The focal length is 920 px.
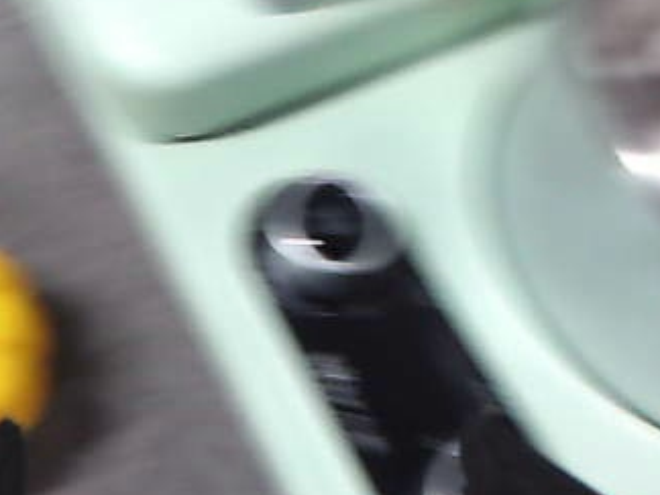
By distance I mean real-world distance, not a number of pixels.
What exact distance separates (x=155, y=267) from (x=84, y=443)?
6.7 centimetres

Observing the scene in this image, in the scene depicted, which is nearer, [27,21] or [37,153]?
[37,153]

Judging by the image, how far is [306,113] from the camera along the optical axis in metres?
0.301

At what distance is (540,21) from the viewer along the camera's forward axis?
32.8 centimetres

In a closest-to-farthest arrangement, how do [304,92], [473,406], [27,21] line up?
[473,406], [304,92], [27,21]

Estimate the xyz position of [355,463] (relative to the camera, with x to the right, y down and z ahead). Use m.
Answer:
(0.007, 0.059, 0.255)

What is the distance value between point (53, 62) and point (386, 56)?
14.1cm

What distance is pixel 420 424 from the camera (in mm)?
261

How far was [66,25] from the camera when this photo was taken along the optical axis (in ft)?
0.930

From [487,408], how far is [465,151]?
0.085 metres

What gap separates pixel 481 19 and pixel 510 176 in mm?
68

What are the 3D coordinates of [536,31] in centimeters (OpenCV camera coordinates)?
(7.1, -7.5, 32.7)

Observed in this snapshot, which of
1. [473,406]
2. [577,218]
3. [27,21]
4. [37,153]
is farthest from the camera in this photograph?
[27,21]

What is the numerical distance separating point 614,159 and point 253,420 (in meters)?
0.119

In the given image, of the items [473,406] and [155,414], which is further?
[155,414]

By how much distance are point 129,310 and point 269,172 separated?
0.077m

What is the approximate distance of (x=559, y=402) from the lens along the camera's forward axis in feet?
0.893

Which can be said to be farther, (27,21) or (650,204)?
(27,21)

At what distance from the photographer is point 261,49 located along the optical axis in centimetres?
27.2

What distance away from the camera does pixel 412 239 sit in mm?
287

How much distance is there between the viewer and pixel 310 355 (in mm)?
265

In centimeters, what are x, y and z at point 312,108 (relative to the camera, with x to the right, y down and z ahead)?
(-0.6, -4.6, 30.1)

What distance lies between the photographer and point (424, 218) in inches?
11.46
